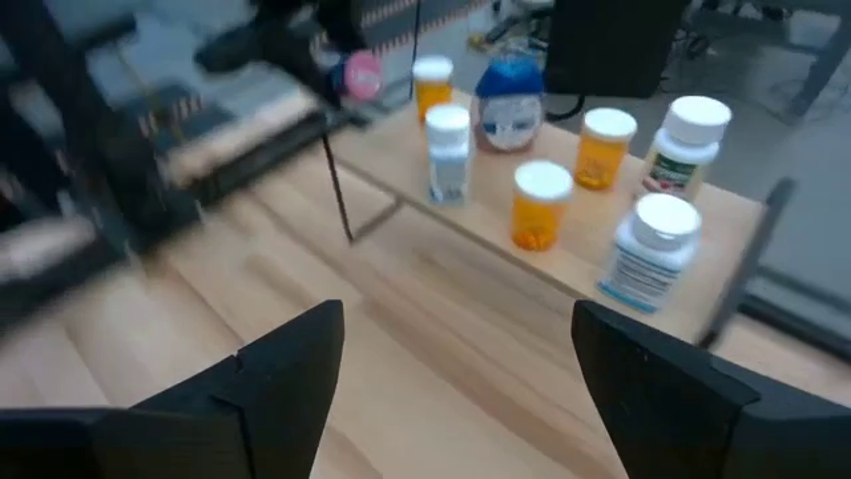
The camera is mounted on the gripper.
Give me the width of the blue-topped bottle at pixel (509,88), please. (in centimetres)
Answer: About 6.8 cm.
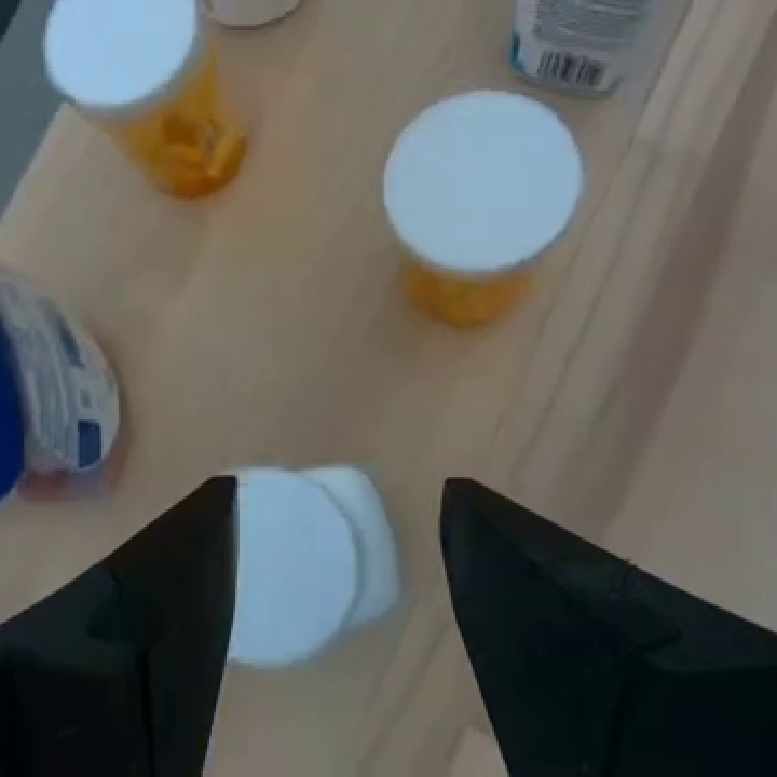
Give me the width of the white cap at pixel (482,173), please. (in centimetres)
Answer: About 4.4 cm.
